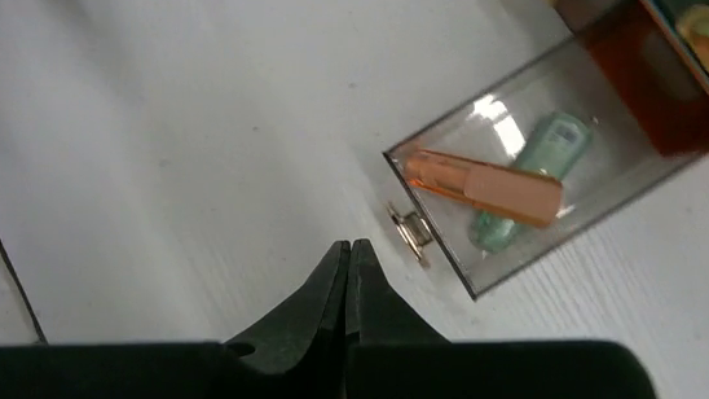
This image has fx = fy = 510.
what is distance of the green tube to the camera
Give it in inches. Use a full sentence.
The range from the camera to the green tube is 11.4 inches.
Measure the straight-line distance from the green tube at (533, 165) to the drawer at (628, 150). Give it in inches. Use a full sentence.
The 3D distance between the green tube and the drawer comes to 2.1 inches.
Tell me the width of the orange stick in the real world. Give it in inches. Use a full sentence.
From the image, the width of the orange stick is estimated at 1.0 inches.
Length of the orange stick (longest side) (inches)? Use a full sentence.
The longest visible dimension of the orange stick is 3.4 inches.
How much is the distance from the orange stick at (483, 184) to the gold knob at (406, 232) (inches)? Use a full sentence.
Between the orange stick and the gold knob, the distance is 2.2 inches.
